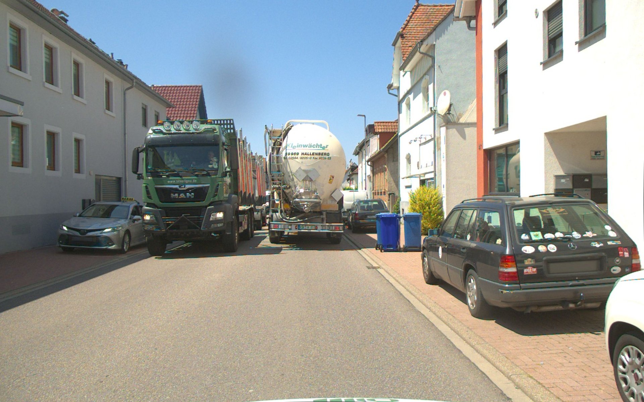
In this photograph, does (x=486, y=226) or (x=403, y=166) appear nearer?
(x=486, y=226)

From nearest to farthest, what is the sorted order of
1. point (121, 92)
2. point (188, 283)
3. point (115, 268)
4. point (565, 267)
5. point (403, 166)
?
point (565, 267) → point (188, 283) → point (115, 268) → point (121, 92) → point (403, 166)

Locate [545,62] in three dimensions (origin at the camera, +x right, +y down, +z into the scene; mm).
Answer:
(4842, -2869, 11993)

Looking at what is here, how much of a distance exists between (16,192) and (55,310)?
905 centimetres

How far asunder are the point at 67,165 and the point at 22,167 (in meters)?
2.71

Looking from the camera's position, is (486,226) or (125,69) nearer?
(486,226)

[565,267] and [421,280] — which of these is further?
[421,280]

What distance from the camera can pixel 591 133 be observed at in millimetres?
12032

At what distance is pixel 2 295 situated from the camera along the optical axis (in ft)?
30.4

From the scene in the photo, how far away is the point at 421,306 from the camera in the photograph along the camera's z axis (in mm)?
7774

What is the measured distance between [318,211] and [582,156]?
30.5ft

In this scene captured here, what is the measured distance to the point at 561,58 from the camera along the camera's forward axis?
37.0ft

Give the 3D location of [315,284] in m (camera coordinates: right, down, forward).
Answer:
(-0.22, 1.48, 9.73)

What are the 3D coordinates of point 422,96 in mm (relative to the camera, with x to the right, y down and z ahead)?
(4359, -4419, 24811)

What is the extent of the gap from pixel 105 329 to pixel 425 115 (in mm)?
19453

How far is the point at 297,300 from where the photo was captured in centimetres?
811

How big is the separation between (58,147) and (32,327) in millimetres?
12693

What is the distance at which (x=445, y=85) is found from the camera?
21943 millimetres

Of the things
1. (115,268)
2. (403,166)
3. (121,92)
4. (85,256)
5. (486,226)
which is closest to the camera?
(486,226)

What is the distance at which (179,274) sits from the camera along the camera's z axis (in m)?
11.2

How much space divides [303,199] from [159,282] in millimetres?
6377

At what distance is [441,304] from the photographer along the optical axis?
25.5 feet

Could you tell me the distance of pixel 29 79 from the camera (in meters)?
16.0
